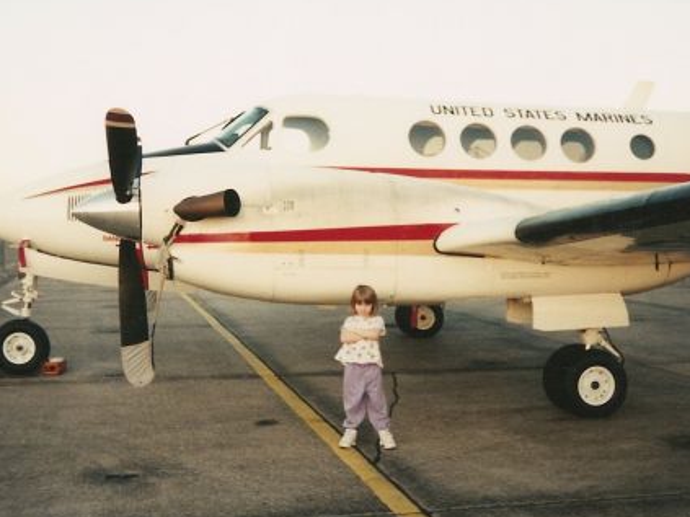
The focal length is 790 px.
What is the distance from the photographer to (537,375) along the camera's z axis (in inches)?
371

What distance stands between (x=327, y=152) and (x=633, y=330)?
7480 millimetres

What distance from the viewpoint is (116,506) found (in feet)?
16.6

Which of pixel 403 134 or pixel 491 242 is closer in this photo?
pixel 491 242

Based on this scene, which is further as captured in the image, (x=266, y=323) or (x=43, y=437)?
(x=266, y=323)

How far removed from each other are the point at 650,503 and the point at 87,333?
10.1 m

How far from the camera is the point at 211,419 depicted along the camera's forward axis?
7.33 meters

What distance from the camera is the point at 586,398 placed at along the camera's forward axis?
7.35 m

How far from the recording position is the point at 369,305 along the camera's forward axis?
6.46 meters

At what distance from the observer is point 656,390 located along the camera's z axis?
28.2 feet

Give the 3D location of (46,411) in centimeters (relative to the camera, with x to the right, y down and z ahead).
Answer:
(-282, 145, 765)

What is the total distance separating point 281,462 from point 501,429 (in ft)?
6.87

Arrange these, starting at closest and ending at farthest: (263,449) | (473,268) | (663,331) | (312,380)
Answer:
(263,449), (473,268), (312,380), (663,331)

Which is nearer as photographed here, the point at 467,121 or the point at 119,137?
the point at 119,137

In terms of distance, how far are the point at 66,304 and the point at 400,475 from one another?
14.0 metres

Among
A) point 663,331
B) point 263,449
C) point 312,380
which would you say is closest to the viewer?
point 263,449

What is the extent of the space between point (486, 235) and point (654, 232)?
148cm

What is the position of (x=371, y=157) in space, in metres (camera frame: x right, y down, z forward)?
(0.29, -1.11, 8.62)

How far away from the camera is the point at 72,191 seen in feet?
27.0

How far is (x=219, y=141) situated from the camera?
837 cm

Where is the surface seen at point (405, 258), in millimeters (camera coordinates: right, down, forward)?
(577, -1, 7484)

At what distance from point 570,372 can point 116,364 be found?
575cm

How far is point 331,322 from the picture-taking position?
14.4 metres
